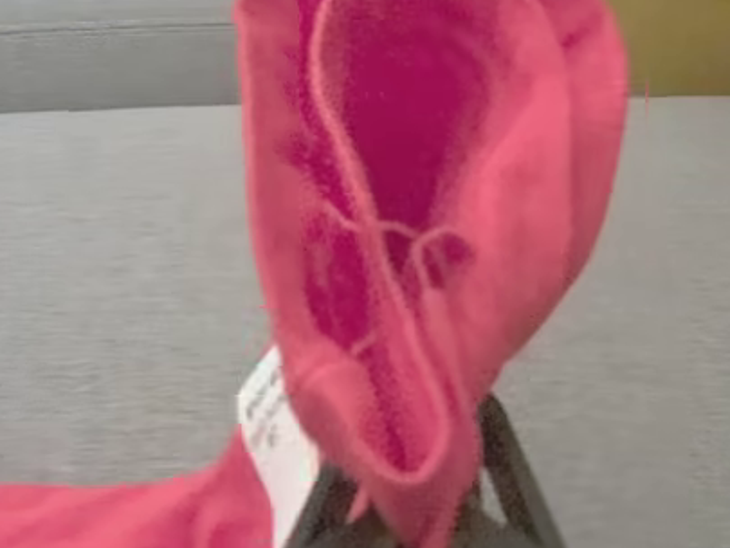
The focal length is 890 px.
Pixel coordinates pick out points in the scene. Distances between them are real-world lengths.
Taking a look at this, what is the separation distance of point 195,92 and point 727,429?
0.379 meters

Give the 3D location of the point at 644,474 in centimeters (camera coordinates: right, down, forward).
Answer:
(8.6, 6.2, 26.6)

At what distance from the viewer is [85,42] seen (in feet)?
1.757

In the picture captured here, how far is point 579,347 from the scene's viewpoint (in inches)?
11.90

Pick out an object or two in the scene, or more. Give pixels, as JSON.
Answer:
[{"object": "garment", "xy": [433, 159]}]

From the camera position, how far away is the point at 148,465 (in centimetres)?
27.2

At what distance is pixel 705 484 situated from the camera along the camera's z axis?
0.866 feet

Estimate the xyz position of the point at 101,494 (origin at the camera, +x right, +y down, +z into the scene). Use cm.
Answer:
(-7.5, 6.3, 25.5)

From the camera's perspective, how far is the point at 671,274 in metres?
0.328

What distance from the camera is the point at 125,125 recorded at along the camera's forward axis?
0.417 metres

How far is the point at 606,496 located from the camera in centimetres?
26.1

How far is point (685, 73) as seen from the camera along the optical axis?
500mm

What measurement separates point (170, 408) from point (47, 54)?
0.325 m

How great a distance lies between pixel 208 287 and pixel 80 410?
0.065 meters
